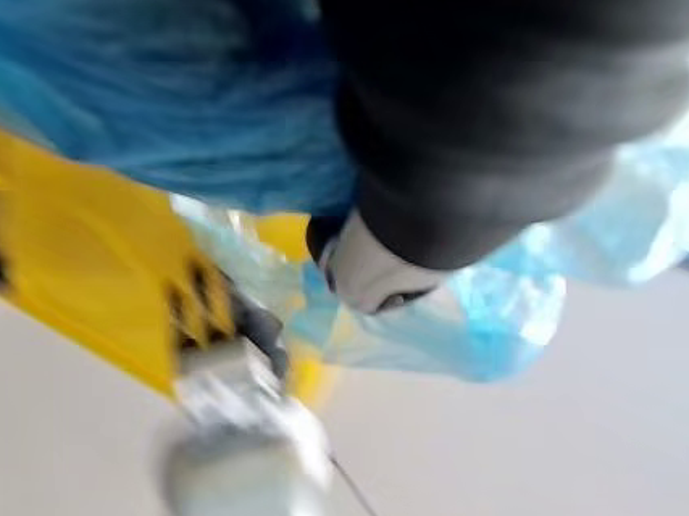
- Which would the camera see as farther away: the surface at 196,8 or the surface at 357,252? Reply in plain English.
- The surface at 357,252 is more distant.
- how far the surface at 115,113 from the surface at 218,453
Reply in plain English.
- Just about 14.7 cm.
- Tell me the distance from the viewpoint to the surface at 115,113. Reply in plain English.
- It's roughly 8.8 cm from the lens.
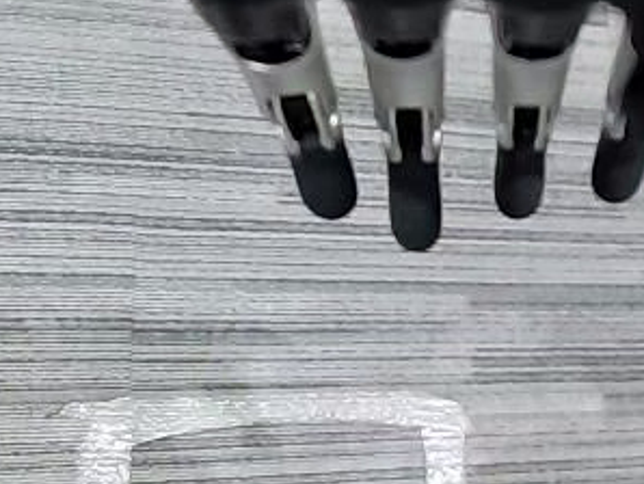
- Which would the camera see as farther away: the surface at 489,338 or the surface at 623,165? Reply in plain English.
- The surface at 489,338 is more distant.
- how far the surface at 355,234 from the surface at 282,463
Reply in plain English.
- Just about 21.6 cm.
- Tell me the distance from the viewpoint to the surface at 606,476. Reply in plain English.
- It's roughly 55.0 cm from the lens.
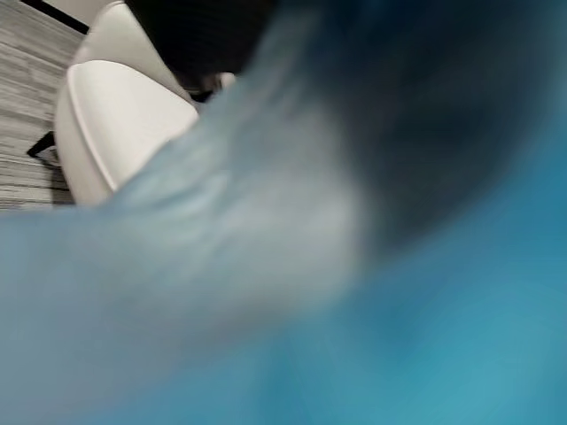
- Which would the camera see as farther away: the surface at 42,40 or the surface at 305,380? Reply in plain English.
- The surface at 42,40 is more distant.
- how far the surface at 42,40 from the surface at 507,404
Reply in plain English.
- Just about 165.3 cm.
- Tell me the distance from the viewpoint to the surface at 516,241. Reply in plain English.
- It's roughly 7.6 cm from the lens.
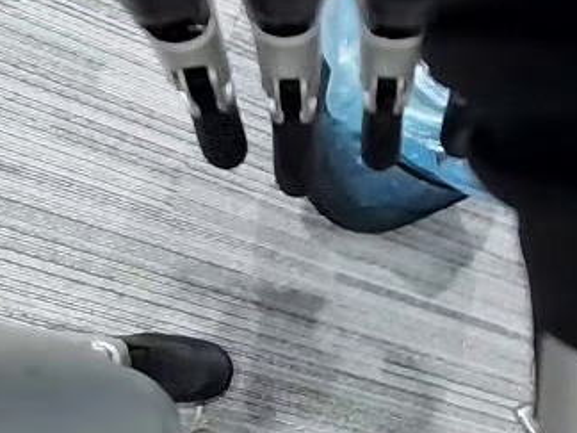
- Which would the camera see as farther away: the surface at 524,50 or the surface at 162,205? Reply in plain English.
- The surface at 162,205 is more distant.
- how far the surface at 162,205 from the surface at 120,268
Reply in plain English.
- Just about 7.8 cm.
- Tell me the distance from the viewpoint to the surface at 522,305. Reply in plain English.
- It's roughly 64.7 cm from the lens.
